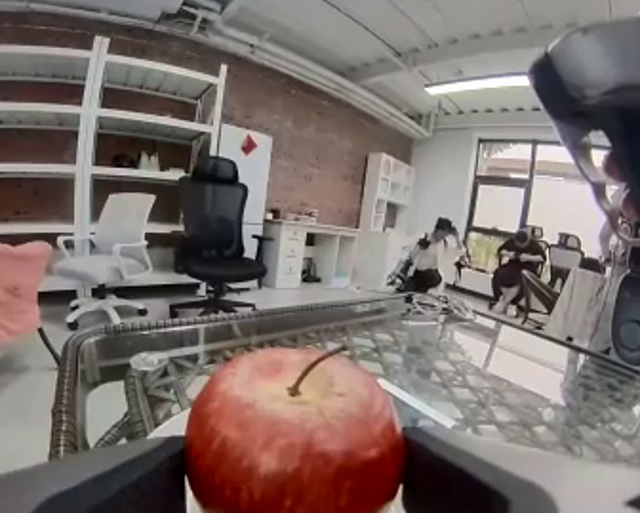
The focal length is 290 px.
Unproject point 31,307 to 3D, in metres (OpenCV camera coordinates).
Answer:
(-1.087, 0.158, 0.767)

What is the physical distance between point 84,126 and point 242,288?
177.9 cm

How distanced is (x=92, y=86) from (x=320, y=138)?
8.776 feet

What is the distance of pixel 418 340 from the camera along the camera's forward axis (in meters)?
0.35

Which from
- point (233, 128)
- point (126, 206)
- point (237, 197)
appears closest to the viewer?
point (126, 206)

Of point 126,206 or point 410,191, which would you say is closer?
point 126,206

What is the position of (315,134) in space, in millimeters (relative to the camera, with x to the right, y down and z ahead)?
(-37, -1536, 3574)

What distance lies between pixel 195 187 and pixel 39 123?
1.38 m

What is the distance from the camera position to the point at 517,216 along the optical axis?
4.21 metres

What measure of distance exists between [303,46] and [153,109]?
186.6cm

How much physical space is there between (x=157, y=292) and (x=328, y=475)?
2345 millimetres

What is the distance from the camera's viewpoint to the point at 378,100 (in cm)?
365.9

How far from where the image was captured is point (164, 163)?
90.87 inches

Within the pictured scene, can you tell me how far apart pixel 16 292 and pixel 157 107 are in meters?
2.14

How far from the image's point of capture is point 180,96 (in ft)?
7.54

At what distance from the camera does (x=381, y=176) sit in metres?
4.23

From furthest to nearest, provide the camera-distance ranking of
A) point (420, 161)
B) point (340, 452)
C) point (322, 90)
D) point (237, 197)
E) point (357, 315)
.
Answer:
point (420, 161) > point (322, 90) > point (237, 197) > point (357, 315) > point (340, 452)

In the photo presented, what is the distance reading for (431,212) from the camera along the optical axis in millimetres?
4889

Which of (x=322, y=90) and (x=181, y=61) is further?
(x=322, y=90)

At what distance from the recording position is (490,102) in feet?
12.34

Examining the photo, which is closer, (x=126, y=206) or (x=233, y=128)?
(x=126, y=206)

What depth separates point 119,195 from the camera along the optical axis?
1.64 metres

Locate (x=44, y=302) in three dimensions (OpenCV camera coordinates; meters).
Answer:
(-1.861, 0.250, 1.432)
